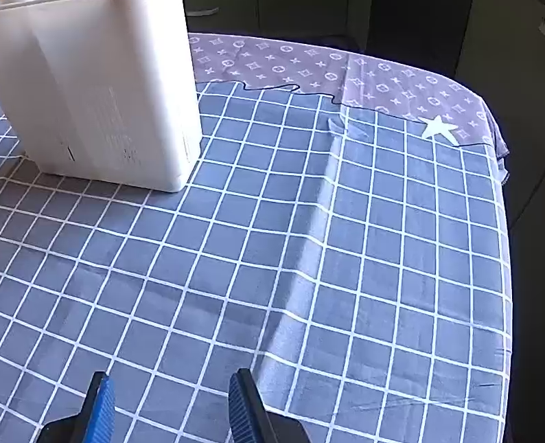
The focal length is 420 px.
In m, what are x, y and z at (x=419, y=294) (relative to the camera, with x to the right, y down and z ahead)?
(0.095, 0.042, 0.254)

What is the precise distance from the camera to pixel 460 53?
94.0 centimetres

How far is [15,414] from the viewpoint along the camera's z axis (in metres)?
0.191

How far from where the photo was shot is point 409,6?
1146 millimetres

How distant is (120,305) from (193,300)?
0.045 metres

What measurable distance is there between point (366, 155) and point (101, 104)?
0.198 m

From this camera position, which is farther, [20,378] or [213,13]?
[213,13]

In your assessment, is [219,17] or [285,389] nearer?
[285,389]

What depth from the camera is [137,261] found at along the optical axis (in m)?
0.260

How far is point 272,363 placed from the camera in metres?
0.222

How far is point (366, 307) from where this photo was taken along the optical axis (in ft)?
0.809

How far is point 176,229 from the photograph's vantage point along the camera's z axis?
0.277 meters

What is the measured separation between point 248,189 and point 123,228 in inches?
3.62

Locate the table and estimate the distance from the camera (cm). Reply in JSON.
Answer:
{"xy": [169, 277], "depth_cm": 25.3}

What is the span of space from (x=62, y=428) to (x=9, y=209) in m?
0.269

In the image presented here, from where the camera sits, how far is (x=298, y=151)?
32.6 centimetres

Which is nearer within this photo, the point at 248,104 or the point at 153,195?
the point at 153,195

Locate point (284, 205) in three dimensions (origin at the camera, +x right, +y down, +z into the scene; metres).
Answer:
(0.008, -0.011, 0.291)
